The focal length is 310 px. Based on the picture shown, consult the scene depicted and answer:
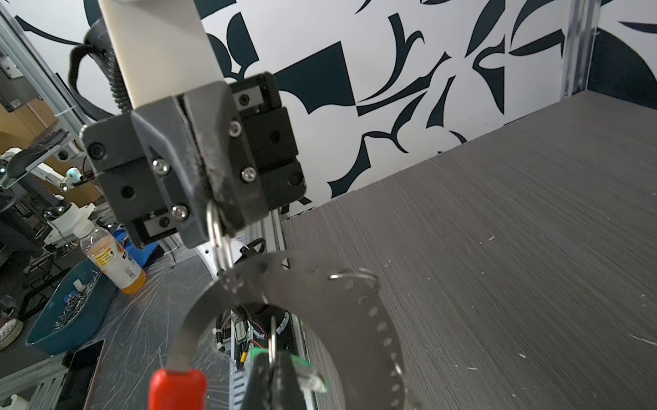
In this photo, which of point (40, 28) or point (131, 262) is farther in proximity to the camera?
point (131, 262)

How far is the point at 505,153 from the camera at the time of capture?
27.02 inches

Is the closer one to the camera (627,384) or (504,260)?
(627,384)

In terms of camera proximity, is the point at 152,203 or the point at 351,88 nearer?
the point at 152,203

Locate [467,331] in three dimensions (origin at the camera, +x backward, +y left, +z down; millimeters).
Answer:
(-454, -178, 157)

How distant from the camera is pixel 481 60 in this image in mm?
729

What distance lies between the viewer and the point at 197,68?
14.5cm

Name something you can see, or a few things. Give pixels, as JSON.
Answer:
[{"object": "small split ring", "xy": [217, 229]}, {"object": "blue tub", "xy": [68, 318]}]

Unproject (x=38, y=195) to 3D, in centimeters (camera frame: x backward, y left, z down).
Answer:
(-92.7, 104.1, -3.1)

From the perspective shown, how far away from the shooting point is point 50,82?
490 mm

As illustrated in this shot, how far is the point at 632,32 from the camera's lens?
674 mm

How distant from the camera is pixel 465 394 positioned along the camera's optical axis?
0.403 meters

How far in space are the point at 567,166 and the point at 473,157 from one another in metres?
0.146

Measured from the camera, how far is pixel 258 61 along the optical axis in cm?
59.4

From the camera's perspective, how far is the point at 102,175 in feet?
0.414

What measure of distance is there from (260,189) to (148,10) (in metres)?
0.090

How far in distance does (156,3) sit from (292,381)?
0.484 feet

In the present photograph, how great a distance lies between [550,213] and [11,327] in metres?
3.059
